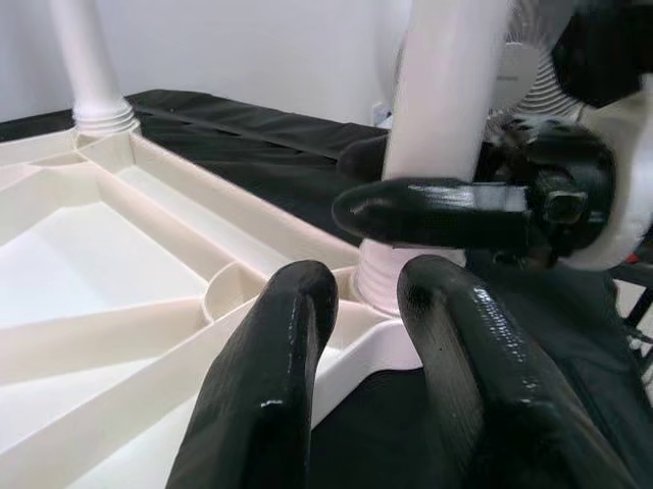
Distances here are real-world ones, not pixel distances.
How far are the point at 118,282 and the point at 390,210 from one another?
0.163 m

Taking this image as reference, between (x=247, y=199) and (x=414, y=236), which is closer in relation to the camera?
(x=414, y=236)

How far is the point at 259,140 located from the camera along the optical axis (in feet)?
1.471

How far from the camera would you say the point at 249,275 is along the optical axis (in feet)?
0.714

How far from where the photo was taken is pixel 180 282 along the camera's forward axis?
23.3cm

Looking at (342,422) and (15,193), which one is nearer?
(342,422)

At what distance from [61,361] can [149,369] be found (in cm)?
5.6

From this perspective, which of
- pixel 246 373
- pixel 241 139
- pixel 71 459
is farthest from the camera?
pixel 241 139

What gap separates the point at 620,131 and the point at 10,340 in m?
0.256

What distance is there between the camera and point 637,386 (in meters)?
0.193

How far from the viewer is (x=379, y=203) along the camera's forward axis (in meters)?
0.160

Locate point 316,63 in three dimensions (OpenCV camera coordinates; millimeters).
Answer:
(-28, -361, 815)

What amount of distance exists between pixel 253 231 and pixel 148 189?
112mm

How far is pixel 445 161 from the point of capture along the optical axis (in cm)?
16.6

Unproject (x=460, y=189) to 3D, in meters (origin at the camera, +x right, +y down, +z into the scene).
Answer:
(0.049, -0.022, 0.158)

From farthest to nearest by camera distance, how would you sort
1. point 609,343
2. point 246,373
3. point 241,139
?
point 241,139 → point 609,343 → point 246,373

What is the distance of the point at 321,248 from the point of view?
9.18 inches

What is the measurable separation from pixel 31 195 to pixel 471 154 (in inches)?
11.38

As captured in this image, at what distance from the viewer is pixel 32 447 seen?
0.131 m

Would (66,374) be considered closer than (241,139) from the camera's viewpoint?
Yes

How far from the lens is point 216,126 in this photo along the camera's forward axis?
472mm

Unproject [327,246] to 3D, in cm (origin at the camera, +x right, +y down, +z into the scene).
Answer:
(-0.2, 0.0, 23.1)

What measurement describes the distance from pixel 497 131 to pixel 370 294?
0.093m
